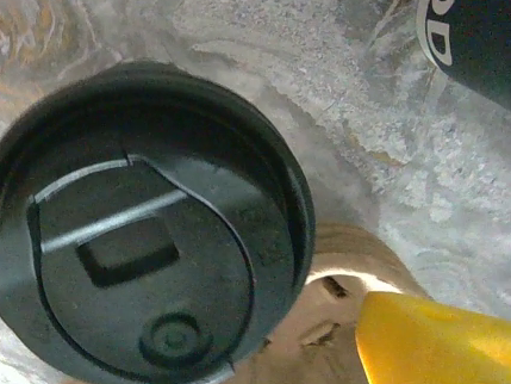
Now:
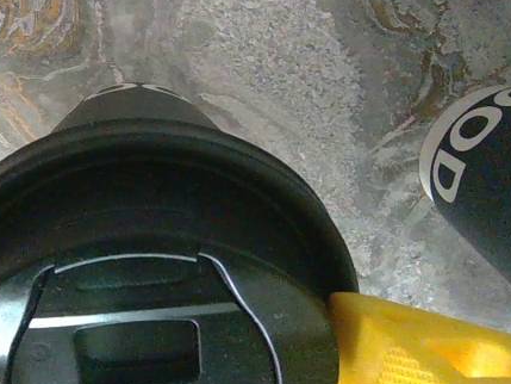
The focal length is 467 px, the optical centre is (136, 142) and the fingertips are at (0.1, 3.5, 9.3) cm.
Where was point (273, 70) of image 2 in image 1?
[248, 4]
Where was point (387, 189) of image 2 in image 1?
[397, 74]
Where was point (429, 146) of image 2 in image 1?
[420, 20]
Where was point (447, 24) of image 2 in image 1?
out of view
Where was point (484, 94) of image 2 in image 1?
out of view
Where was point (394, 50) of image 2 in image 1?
out of view
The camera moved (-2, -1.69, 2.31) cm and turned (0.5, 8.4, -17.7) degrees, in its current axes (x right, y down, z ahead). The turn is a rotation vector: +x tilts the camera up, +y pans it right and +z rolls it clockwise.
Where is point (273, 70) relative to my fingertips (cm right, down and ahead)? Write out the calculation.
Same point in image 1: (248, 4)
Lens distortion: small
Without the rotation = (248, 4) rotated by (-0.5, -8.4, 17.7) degrees = (213, 41)
Disparity in x = 213 - 273 = -60 px
Pixels from centre = 213 - 136 = 77 px
Depth = (focal length * move right - pixels from centre * move ahead) / disparity = (467 * (-2) - 77 * 2.31) / (-60) = (-934 - 177.87) / (-60) = -1111.87 / (-60) = 18.5 cm
Right of the camera = (x - centre x) * depth / focal length = (273 - 136) * 18.5 / 467 = 5.4 cm
Down from the camera = (y - centre y) * depth / focal length = (70 - 142) * 18.5 / 467 = -2.9 cm
Offset = (right, down, depth) - fingertips = (5.4, -2.9, 18.5) - (0.1, 3.5, 9.3) = (5.3, -6.4, 9.2) cm
Is that point where the fingertips would close? no
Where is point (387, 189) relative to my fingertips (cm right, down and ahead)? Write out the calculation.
Same point in image 1: (397, 74)
Lens distortion: small
Without the rotation = (397, 74) rotated by (-0.5, -8.4, 17.7) degrees = (321, 149)
Disparity in x = 321 - 387 = -66 px
Pixels from centre = 321 - 136 = 185 px
Depth = (focal length * move right - pixels from centre * move ahead) / disparity = (467 * (-2) - 185 * 2.31) / (-66) = (-934 - 427.35) / (-66) = -1361.35 / (-66) = 20.6 cm
Right of the camera = (x - centre x) * depth / focal length = (387 - 136) * 20.6 / 467 = 11.1 cm
Down from the camera = (y - centre y) * depth / focal length = (189 - 142) * 20.6 / 467 = 2.1 cm
Offset = (right, down, depth) - fingertips = (11.1, 2.1, 20.6) - (0.1, 3.5, 9.3) = (11.0, -1.4, 11.3) cm
Is that point where the fingertips would close? no
